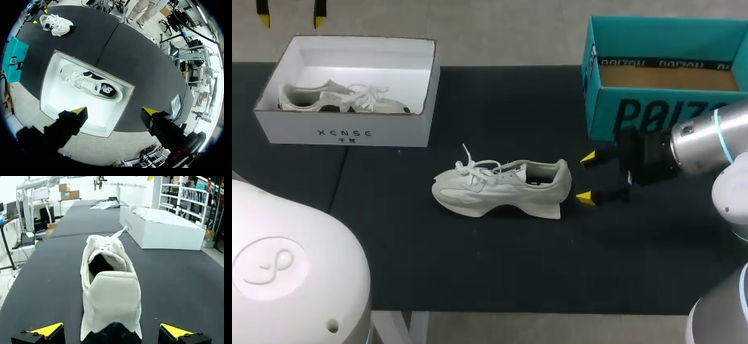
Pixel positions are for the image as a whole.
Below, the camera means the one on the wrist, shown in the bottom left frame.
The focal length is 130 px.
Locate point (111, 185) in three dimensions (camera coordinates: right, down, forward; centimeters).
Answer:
(-1.2, -233.2, 362.5)

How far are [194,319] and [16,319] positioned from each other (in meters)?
0.342

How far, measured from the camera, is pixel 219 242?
3.297 metres

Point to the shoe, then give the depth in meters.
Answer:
(109, 292), 0.118 meters

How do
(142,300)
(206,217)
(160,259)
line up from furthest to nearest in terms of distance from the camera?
(206,217)
(160,259)
(142,300)

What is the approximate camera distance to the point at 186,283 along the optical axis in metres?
0.294

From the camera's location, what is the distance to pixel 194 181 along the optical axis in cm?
304.6

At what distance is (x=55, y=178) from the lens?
123.8cm

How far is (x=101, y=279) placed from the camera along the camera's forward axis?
0.117 meters

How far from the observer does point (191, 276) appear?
0.318 meters

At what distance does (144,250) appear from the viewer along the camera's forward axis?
1.450 feet

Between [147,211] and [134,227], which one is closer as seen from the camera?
[134,227]

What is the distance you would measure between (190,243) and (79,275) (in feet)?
1.452

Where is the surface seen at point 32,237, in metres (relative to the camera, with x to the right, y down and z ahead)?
(-1.130, -0.363, 1.655)

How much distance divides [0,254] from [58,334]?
10.318ft

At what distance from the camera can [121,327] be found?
0.123 metres

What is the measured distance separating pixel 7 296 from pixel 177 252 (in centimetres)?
54.9

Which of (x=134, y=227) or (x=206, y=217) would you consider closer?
(x=134, y=227)
